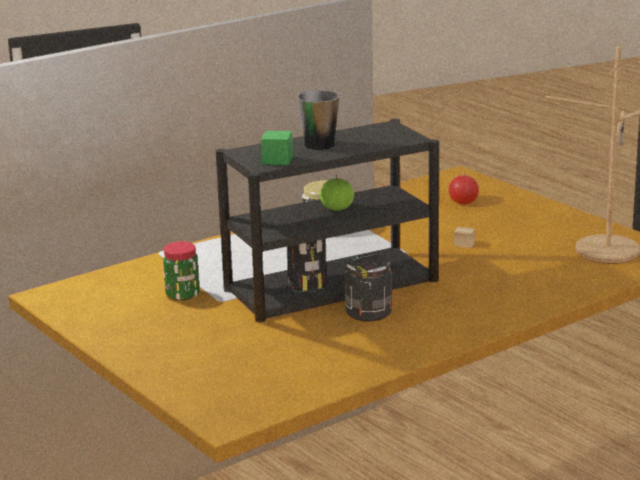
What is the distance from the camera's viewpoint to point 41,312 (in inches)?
102.82

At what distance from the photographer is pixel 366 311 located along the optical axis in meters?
2.525

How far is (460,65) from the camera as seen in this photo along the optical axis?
6808mm

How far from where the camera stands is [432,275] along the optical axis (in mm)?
2681

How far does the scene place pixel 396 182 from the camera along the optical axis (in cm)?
275.4

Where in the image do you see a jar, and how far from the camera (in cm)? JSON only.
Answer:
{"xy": [368, 288], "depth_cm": 250.7}

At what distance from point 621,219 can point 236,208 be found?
2.167 meters

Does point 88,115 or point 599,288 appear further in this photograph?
point 88,115

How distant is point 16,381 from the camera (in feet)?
10.340

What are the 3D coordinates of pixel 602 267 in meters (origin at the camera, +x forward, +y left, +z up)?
(2.736, -0.548, -0.053)

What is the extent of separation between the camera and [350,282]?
252.0 centimetres

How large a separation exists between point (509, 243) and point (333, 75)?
79.3 centimetres

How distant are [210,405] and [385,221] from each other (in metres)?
0.540

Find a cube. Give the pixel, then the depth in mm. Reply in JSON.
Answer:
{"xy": [277, 147], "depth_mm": 2477}

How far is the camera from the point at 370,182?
3.617 meters

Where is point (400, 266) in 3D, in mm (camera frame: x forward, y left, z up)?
(2720, -155, -51)

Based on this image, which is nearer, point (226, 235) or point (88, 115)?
point (226, 235)

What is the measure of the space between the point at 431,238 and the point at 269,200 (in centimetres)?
85.5

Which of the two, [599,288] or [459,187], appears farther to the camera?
[459,187]
